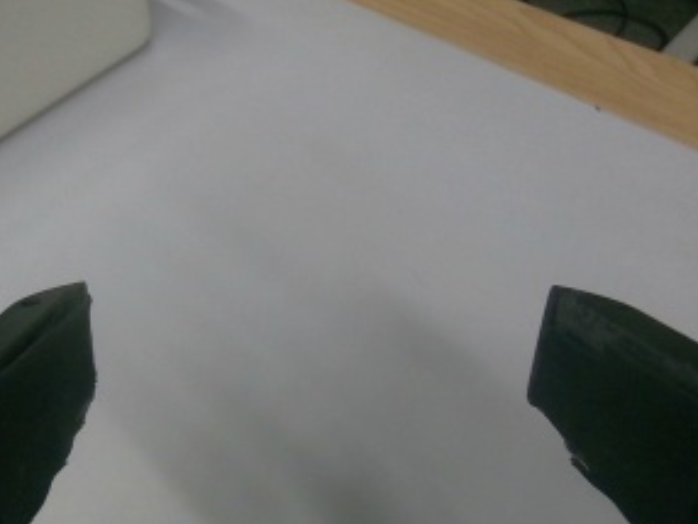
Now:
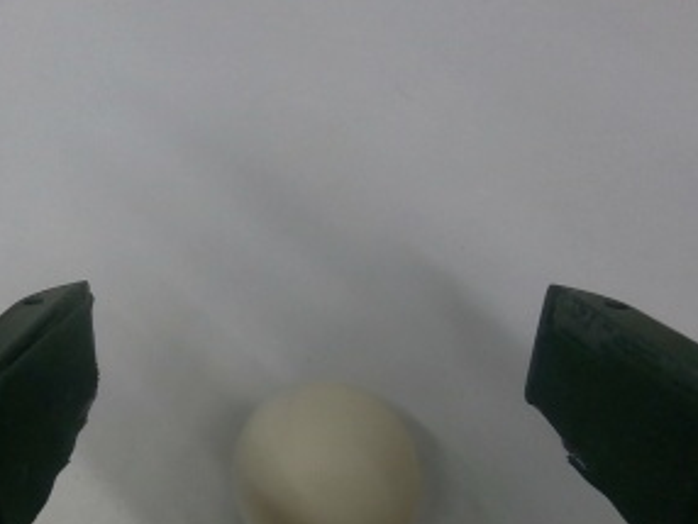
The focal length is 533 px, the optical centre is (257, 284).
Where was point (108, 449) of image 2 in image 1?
out of view
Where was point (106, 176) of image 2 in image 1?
[166, 358]
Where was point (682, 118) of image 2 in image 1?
[661, 308]
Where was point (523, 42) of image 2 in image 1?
[520, 235]
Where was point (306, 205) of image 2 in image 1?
[335, 389]
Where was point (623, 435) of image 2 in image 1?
on the gripper
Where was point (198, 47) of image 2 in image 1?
[243, 238]
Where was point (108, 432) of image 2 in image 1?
out of view
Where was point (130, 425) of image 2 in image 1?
out of view
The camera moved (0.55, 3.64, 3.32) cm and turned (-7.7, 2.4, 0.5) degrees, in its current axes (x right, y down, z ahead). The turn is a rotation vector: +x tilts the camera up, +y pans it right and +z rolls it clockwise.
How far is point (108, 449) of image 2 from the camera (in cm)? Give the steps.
Same point in image 1: out of view, so can't triangulate
Estimated depth ≈ 13.8 cm
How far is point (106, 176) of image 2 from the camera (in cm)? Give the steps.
Same point in image 1: (166, 358)
Lens distortion: small
Corrected for the turn = (166, 358) rotated by (7.7, -2.4, -0.5) degrees = (144, 287)
Disparity in y = 287 − 176 = 111 px
Pixels from centre = 287 − 284 = 3 px
Depth = (focal length × move down − pixels from centre × move ahead) / disparity = (533 × 3.64 − 3 × 3.32) / 111 = (1940.12 − 9.96) / 111 = 1930.16 / 111 = 17.4 cm
